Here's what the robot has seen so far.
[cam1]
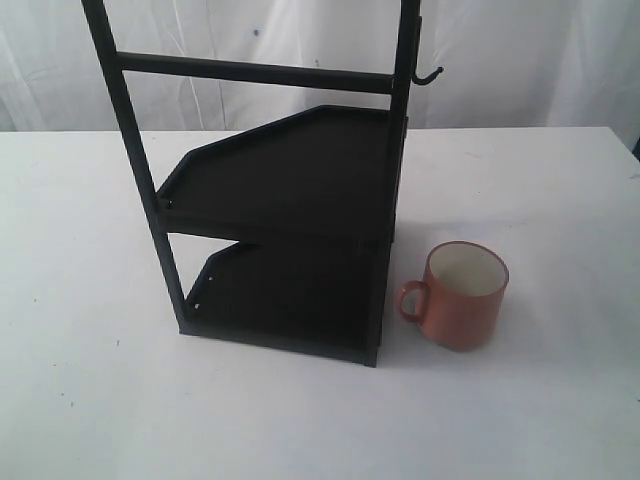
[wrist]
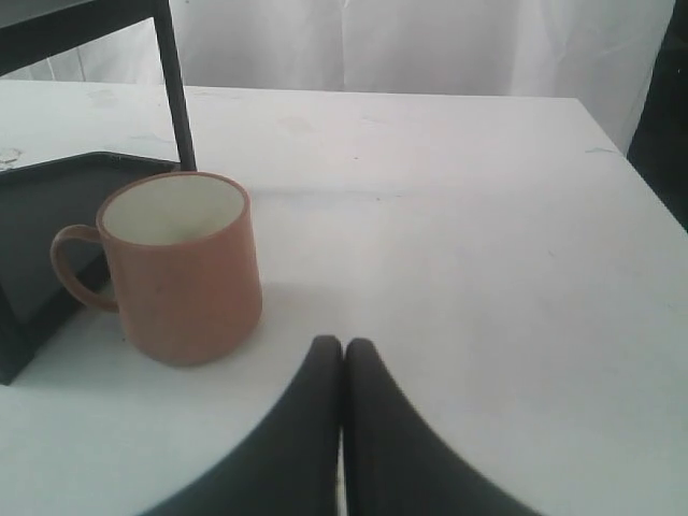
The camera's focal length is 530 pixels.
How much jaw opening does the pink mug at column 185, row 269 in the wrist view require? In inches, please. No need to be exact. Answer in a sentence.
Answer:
To fit around the pink mug at column 185, row 269 in the wrist view, the fingers should spread 4 inches.
